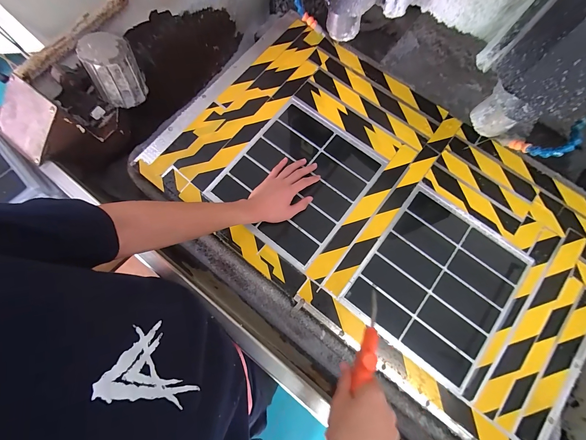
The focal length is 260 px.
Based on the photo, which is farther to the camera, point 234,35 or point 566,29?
point 234,35

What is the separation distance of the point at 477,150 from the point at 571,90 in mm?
283

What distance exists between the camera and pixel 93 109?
1.955 feet

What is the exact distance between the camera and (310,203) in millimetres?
577

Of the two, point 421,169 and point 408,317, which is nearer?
point 408,317

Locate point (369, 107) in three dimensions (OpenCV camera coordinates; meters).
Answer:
(0.193, -0.283, 0.647)

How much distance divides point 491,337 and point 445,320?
93 mm

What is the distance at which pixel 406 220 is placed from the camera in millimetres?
571

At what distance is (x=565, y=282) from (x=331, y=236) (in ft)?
1.633

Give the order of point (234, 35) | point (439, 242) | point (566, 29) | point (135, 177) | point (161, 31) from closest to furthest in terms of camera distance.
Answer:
1. point (566, 29)
2. point (439, 242)
3. point (135, 177)
4. point (161, 31)
5. point (234, 35)

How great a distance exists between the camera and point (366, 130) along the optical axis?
624mm

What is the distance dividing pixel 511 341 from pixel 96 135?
1009mm

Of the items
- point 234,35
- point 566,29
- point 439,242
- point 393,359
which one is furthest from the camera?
point 234,35

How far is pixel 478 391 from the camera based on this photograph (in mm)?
489

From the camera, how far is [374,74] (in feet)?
2.174

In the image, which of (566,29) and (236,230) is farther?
(236,230)

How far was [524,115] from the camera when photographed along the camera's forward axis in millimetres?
425

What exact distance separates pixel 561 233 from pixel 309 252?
1.815 ft

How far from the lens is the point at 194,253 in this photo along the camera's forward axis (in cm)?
79.6

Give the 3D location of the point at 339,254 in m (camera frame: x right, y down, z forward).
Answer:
(0.100, 0.074, 0.553)

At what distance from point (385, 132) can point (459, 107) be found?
12.96 inches

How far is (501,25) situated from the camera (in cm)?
46.2

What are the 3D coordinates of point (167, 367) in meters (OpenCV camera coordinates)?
(-0.132, 0.155, 0.271)
